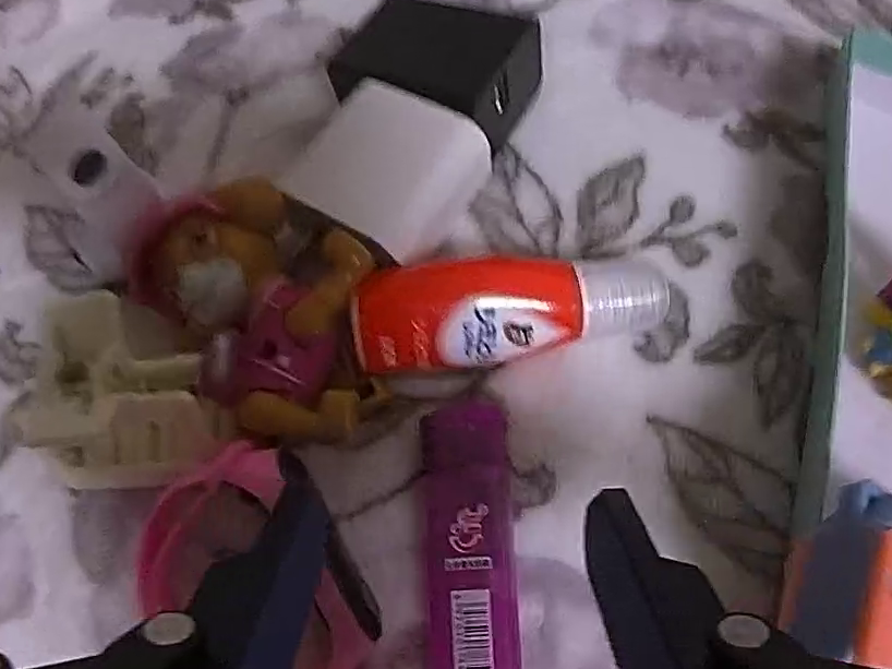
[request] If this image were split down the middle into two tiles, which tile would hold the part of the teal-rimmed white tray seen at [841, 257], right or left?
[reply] right
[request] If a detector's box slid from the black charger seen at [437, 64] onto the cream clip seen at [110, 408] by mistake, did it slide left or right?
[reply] left
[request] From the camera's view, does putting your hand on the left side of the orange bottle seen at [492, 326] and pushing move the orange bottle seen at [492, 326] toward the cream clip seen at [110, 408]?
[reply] no
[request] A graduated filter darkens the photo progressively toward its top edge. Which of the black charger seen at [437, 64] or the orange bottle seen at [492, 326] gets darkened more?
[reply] the black charger
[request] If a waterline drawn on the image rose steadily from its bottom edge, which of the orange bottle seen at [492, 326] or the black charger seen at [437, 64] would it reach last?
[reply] the black charger
